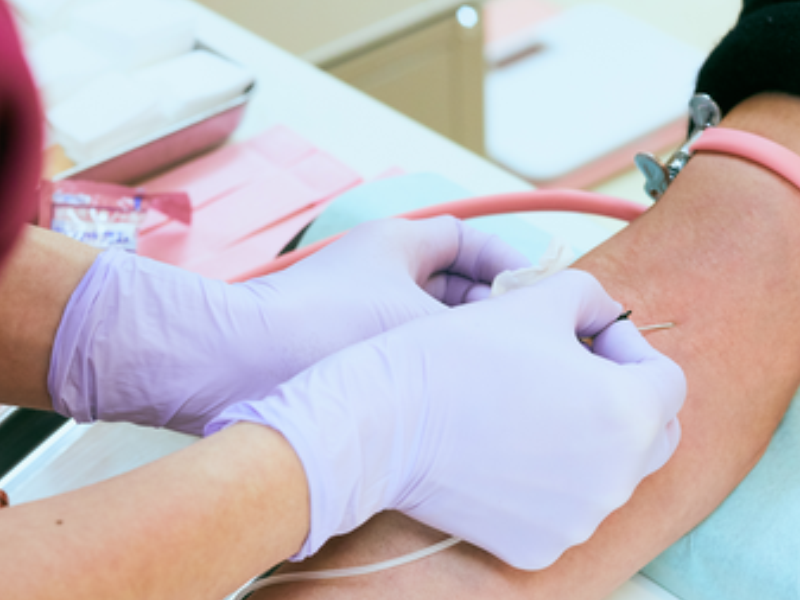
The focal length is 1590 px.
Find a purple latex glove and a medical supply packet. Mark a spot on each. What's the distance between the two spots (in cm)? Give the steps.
Purple latex glove: pixel (252, 321), depth ≈ 55.9 cm
Medical supply packet: pixel (108, 212), depth ≈ 69.2 cm
Gap across the image ≈ 10.3 cm
Depth gap = 69.2 - 55.9 = 13.3 cm
Straight-line distance = √(gap across the image² + depth gap²) = √(10.3² + 13.3²) = 16.8 cm
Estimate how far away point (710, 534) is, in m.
0.552
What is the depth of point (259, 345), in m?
0.558
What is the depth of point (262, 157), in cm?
76.5
